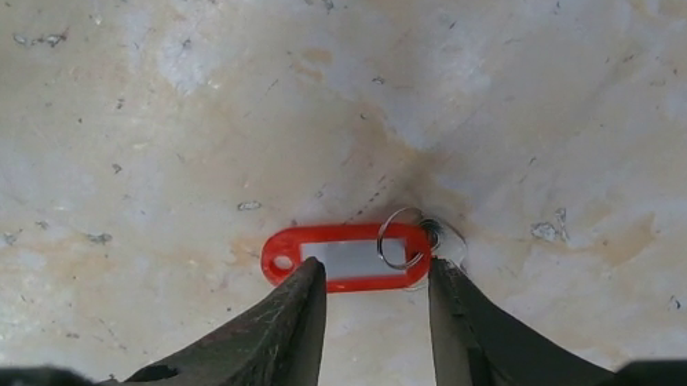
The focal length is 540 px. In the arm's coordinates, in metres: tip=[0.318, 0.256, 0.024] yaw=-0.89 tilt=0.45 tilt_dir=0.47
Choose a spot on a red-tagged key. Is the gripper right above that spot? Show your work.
Red-tagged key: at (346, 250)
Going straight down, the gripper lands at: (378, 254)
Offset right in the image ≈ -0.009 m
Offset up in the image ≈ 0.002 m
Image right, in the arm's axes = (cos(yaw), sin(yaw)) = (cos(-0.89), sin(-0.89)) = (0.629, -0.777)
Image up, in the arm's axes = (-sin(yaw), cos(yaw)) = (0.777, 0.629)
Move = offset right × image right + offset up × image up = -0.009 × (0.629, -0.777) + 0.002 × (0.777, 0.629) = (-0.004, 0.008) m
Target = tip + move = (0.318, 0.256) + (-0.004, 0.008) = (0.314, 0.264) m
Length of the move = √((-0.004)² + 0.008²) = 0.009 m
Lined up (within 0.02 m)? 0.009 < 0.02, so yes
